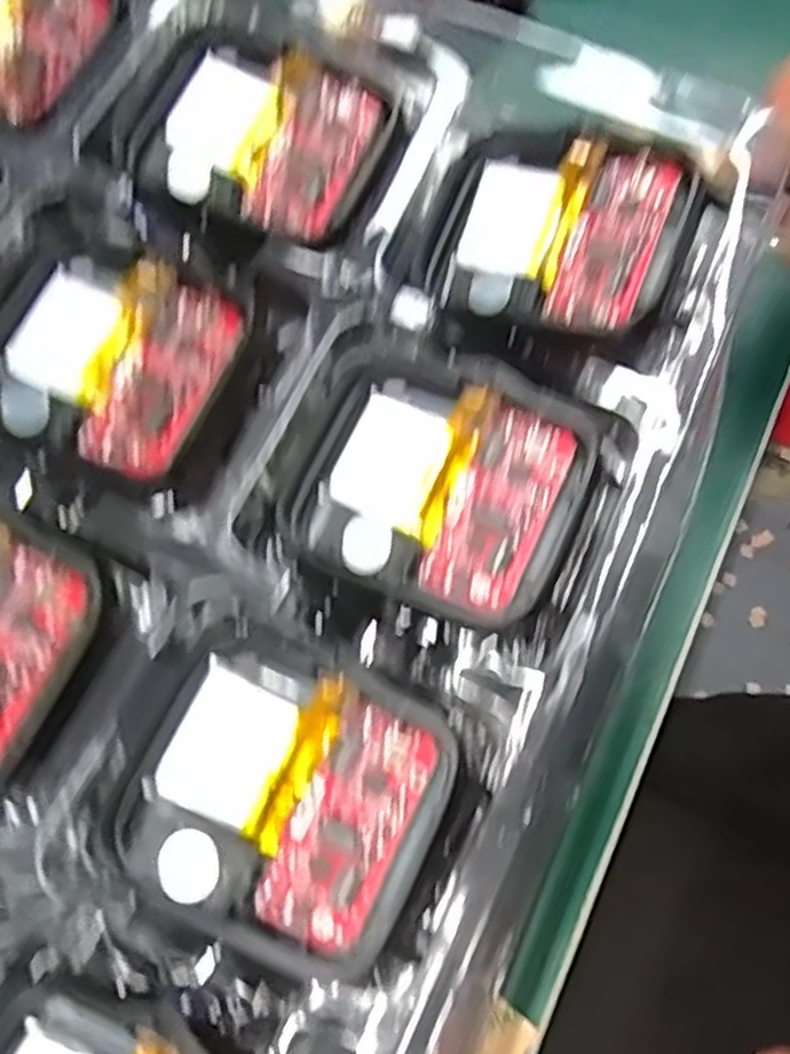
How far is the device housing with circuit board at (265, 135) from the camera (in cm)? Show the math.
Edges: (174, 96), (369, 190)
Physical size ≈ 3.8 cm
Apparent size = sqrt((369 - 174)^2 + (190 - 96)^2) = 216 px
Focal length ≈ 830 px
Depth = focal length * physical size / apparent size = 830 * 3.8 / 216 = 14.6 cm
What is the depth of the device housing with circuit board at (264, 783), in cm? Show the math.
Edges: (141, 747), (418, 876)
Physical size ≈ 4.1 cm
Apparent size = sqrt((418 - 141)^2 + (876 - 747)^2) = 306 px
Depth = focal length * physical size / apparent size = 830 * 4.1 / 306 = 11.1 cm
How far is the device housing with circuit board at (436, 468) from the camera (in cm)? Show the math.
Edges: (298, 434), (573, 538)
Physical size ≈ 4.5 cm
Apparent size = sqrt((573 - 298)^2 + (538 - 434)^2) = 294 px
Depth = focal length * physical size / apparent size = 830 * 4.5 / 294 = 12.7 cm
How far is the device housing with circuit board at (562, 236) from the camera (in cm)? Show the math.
Edges: (436, 236), (686, 236)
Physical size ≈ 4.1 cm
Apparent size = 686 - 436 = 250 px
Depth = focal length * physical size / apparent size = 830 * 4.1 / 250 = 13.6 cm
